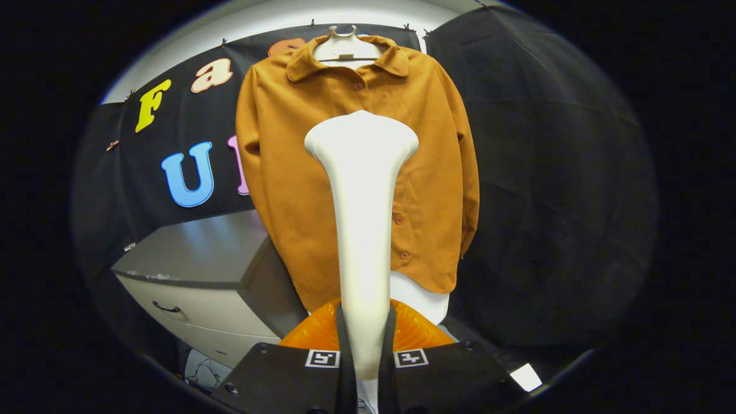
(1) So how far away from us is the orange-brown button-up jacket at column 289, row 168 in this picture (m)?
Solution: The camera is 0.310 metres from the orange-brown button-up jacket at column 289, row 168.
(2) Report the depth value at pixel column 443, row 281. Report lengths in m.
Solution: Roughly 0.422 metres from the viewpoint.
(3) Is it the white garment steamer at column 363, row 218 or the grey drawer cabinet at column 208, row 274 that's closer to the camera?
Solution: Pretty sure it's the white garment steamer.
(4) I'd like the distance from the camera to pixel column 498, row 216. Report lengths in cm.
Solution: I'd say 66.2 centimetres.
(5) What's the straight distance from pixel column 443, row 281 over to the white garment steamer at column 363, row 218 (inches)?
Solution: Approximately 16.0 inches.
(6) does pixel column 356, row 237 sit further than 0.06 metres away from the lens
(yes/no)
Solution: Yes
